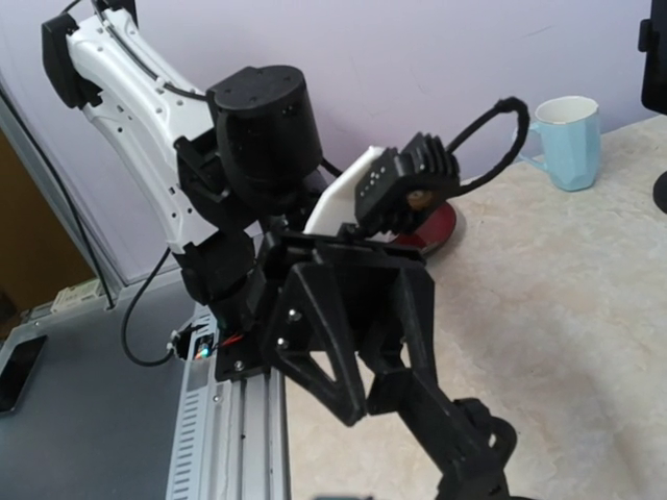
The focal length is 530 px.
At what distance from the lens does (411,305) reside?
285 mm

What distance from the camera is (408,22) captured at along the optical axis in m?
0.713

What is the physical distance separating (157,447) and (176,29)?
544 millimetres

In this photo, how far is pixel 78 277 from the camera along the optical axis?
5.082ft

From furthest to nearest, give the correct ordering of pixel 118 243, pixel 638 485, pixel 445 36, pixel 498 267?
pixel 118 243 → pixel 445 36 → pixel 498 267 → pixel 638 485

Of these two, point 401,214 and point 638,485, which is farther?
point 638,485

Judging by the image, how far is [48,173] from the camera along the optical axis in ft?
2.484

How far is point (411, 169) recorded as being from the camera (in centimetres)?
23.2

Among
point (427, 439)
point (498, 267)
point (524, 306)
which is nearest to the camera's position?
point (427, 439)

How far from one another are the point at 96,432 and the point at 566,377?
0.544m

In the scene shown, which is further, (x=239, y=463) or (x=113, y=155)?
(x=113, y=155)

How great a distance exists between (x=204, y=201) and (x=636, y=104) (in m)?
0.764

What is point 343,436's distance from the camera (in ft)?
1.645

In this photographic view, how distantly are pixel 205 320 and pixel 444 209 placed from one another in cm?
36.8

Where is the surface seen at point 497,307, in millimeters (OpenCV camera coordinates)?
(187, 63, 571)

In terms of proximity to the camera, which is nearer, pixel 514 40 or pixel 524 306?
pixel 524 306

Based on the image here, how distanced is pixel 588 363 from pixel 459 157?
441 mm

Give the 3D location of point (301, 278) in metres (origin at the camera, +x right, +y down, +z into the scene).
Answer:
(-0.013, 0.014, 0.258)

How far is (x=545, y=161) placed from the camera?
689 mm

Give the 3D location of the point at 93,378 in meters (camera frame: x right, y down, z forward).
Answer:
(-0.333, 0.182, 0.707)

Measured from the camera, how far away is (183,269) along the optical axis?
23.68 inches

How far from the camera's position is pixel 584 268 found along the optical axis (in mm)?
568

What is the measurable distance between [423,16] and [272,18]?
0.213m
